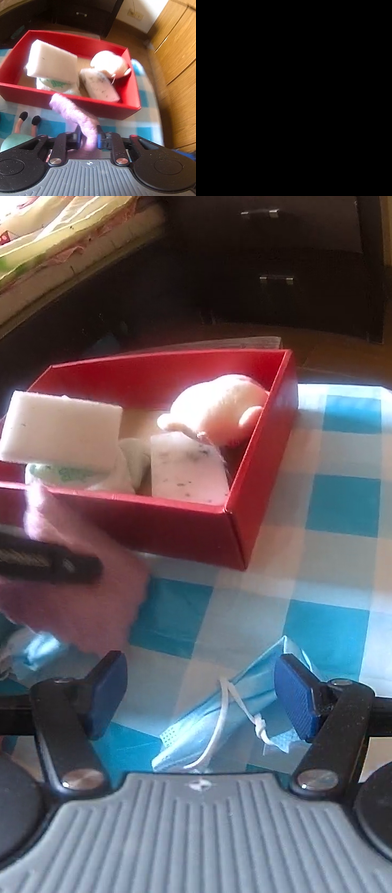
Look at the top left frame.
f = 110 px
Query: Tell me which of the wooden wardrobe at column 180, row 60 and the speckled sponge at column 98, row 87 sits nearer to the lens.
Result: The speckled sponge.
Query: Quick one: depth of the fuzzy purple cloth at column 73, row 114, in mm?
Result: Around 131 millimetres.
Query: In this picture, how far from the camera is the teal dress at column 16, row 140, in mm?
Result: Around 115 millimetres.
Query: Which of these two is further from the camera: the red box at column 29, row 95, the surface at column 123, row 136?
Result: The surface at column 123, row 136.
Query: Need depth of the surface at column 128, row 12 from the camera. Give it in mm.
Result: Around 946 millimetres.
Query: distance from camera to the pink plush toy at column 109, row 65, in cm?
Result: Around 23.5 centimetres.
